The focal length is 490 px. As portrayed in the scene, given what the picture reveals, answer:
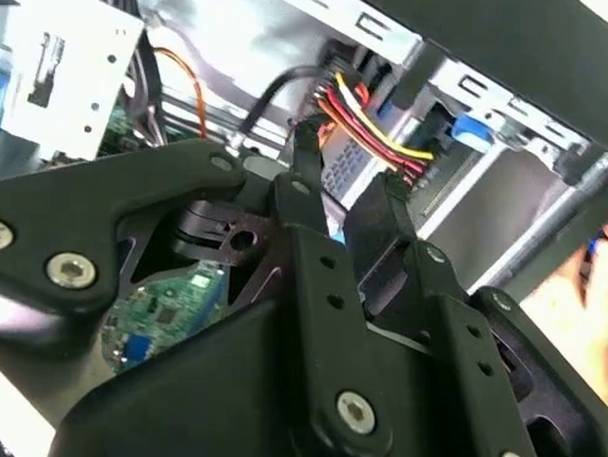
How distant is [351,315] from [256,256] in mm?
40

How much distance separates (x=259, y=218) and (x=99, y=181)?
3.8 cm

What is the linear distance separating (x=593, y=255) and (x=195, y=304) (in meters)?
0.36

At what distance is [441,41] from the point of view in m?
0.17

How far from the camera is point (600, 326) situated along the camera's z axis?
1.518 ft

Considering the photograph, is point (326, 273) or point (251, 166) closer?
point (326, 273)

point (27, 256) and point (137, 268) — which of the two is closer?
point (27, 256)

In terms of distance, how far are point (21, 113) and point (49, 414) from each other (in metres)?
0.15

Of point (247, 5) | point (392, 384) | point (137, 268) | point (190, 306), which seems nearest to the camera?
point (392, 384)

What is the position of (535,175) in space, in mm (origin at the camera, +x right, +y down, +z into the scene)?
(127, -29, 264)

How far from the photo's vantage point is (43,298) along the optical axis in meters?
0.06

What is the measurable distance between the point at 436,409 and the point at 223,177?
6.3 cm

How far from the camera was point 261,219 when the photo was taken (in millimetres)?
112

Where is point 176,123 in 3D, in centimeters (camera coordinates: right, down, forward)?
(-9.3, -7.7, 35.0)

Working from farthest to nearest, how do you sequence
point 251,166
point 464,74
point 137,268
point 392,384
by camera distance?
point 464,74 → point 251,166 → point 137,268 → point 392,384

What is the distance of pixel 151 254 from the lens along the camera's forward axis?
10.4 centimetres

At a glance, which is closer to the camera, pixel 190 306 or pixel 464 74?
pixel 464 74

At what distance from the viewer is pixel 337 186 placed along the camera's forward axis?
258mm

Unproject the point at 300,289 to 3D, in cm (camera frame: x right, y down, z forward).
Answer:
(-0.1, 1.0, 8.1)

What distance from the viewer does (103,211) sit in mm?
79

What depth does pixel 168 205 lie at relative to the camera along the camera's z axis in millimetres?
93

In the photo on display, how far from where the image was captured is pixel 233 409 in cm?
6.5
